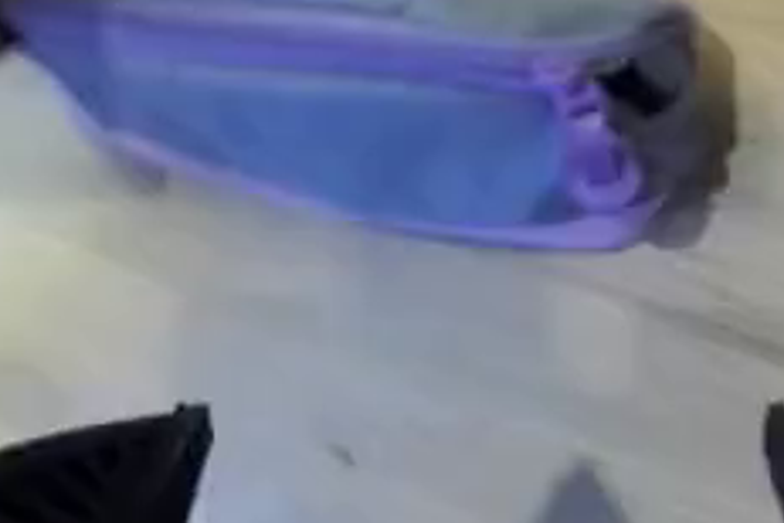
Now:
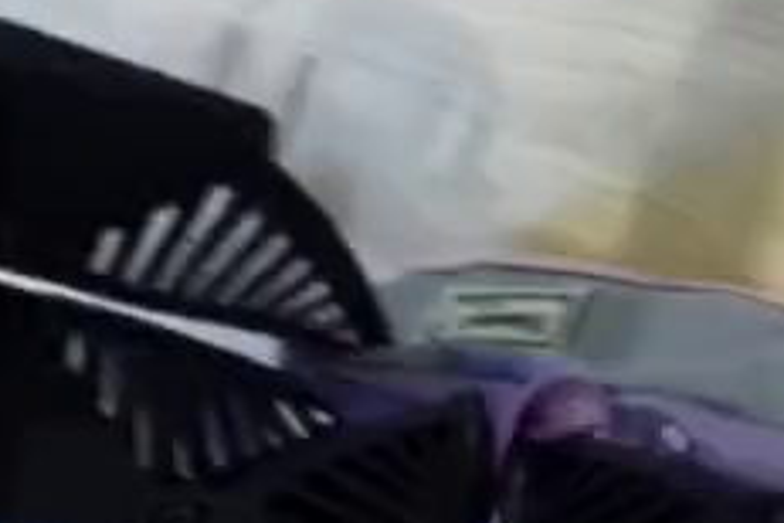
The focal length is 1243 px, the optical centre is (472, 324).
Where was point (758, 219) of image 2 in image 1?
out of view
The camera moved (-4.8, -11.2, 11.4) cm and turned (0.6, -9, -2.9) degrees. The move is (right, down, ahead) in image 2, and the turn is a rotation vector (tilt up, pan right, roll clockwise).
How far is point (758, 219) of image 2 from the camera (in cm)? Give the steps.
Same point in image 1: out of view, so can't triangulate
Depth by eye ≈ 31.6 cm
